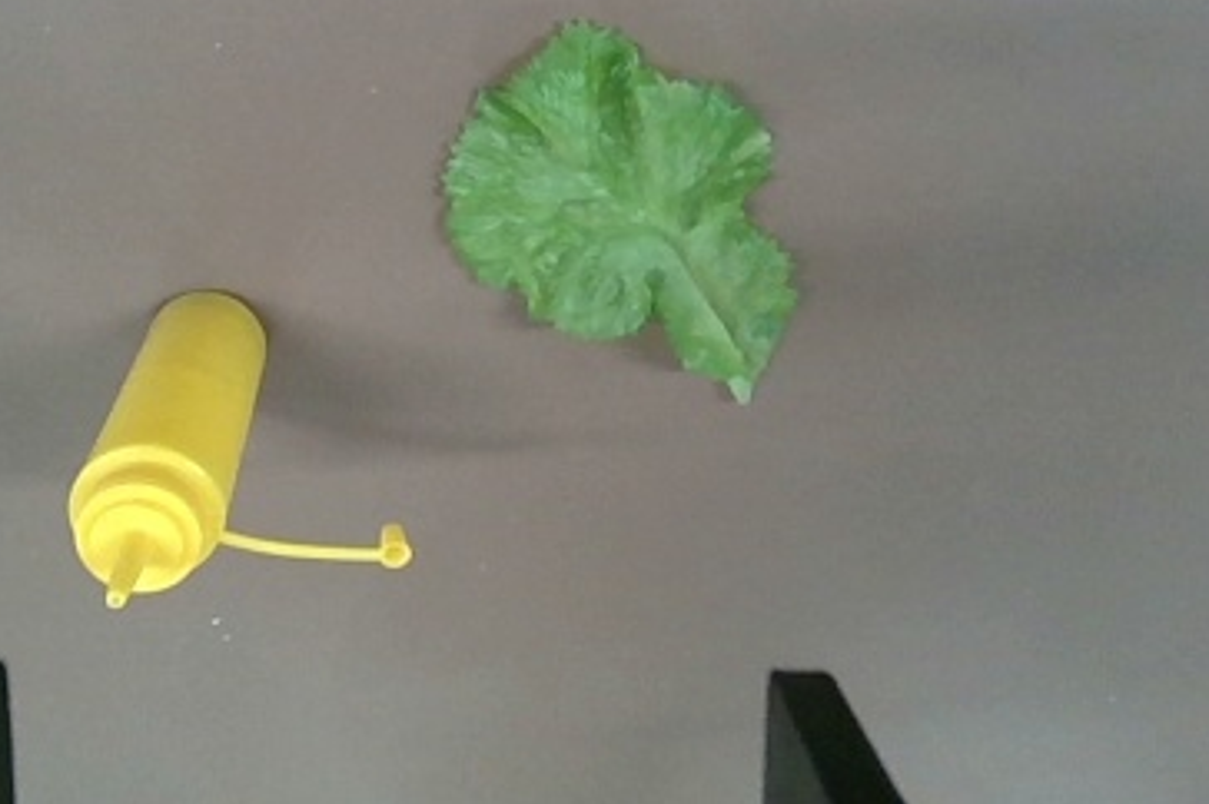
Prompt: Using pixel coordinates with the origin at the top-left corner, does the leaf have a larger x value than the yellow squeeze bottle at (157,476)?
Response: yes

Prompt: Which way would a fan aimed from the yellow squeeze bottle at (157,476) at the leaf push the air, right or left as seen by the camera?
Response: right

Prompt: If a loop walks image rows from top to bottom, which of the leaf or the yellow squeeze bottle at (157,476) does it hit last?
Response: the yellow squeeze bottle

